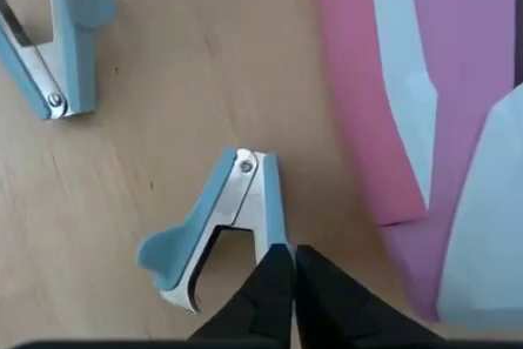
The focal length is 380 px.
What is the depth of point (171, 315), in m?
0.142
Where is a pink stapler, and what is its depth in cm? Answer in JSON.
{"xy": [469, 138], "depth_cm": 8.5}
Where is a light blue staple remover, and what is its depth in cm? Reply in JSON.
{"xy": [240, 203], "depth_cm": 12.7}
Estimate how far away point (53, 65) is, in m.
0.137
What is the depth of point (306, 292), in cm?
8.5
